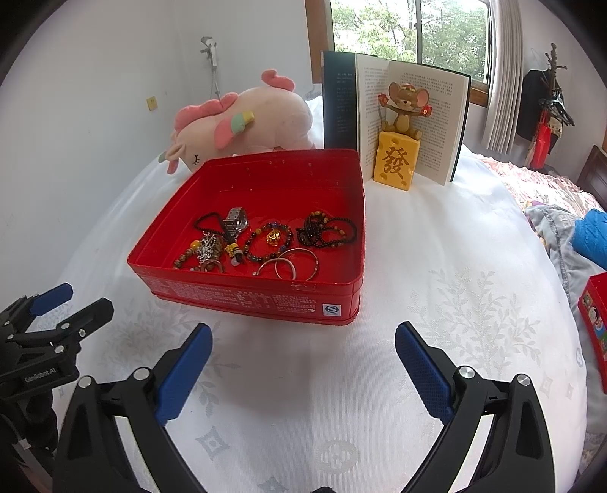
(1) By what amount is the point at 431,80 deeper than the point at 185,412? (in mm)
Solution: Looks like 75 millimeters.
